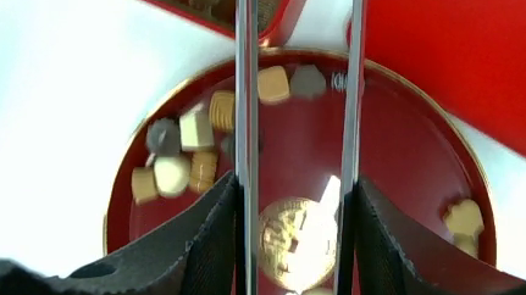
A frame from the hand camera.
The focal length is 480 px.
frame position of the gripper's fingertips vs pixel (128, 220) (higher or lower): higher
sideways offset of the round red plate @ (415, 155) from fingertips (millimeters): right: 87
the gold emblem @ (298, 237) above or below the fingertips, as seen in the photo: below
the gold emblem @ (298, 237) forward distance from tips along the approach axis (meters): 0.094
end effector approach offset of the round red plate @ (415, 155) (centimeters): 13.6
